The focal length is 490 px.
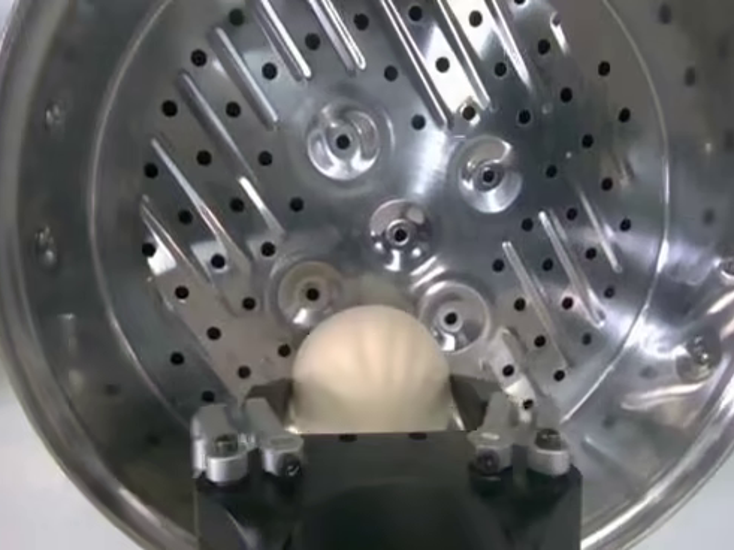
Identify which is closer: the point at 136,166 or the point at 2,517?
the point at 136,166

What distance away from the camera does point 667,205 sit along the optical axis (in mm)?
255

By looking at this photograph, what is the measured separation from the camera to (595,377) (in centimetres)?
27.3

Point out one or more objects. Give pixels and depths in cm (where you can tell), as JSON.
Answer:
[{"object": "tray", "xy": [372, 166], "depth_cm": 23.4}, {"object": "baozi", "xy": [371, 372]}]

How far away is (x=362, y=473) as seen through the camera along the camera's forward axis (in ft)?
0.483

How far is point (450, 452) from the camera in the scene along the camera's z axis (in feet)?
0.522

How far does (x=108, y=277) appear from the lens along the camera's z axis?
217 millimetres

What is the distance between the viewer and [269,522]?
0.408 ft

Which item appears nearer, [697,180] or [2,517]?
[697,180]

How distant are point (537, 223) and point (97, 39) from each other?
0.685ft

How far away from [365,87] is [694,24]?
14.2 cm

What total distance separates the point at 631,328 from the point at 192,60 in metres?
0.259

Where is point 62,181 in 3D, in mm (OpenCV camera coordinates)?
(-114, -35, 182)

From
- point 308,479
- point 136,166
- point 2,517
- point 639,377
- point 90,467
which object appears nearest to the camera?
point 308,479

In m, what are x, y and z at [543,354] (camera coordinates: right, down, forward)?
(0.097, 0.044, 0.271)

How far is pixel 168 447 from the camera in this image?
0.747 ft

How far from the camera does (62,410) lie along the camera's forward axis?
0.170 meters

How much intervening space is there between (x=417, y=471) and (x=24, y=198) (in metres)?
0.155
